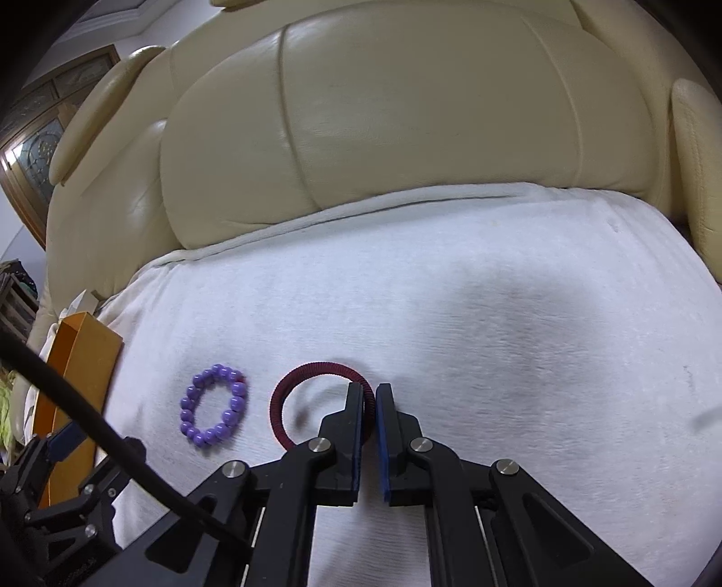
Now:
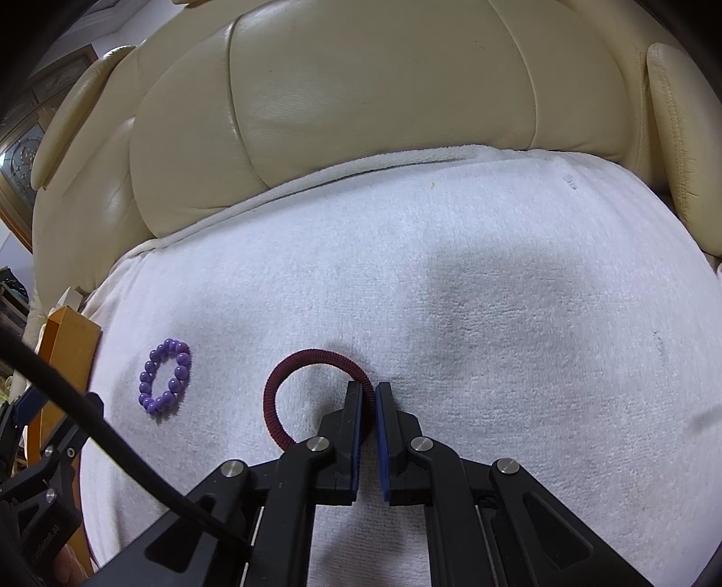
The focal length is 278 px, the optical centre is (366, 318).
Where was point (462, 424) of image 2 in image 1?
[541, 454]
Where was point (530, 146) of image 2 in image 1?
[572, 185]
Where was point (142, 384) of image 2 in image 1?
[184, 412]
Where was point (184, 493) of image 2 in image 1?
on the gripper
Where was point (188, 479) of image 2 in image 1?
hidden
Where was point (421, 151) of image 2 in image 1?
[478, 186]
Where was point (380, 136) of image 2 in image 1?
[440, 167]
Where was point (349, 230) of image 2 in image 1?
[420, 264]
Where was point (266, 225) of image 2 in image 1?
[324, 249]
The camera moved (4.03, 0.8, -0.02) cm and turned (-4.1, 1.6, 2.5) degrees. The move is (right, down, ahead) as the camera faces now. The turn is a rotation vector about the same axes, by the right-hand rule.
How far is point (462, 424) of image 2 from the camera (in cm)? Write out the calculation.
Same point in image 1: (541, 454)
Lens distortion: too large to triangulate
Depth ~ 10.4 cm
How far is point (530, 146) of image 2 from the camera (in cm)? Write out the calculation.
Same point in image 1: (572, 185)
Lens distortion: too large to triangulate
Depth ~ 19.3 cm
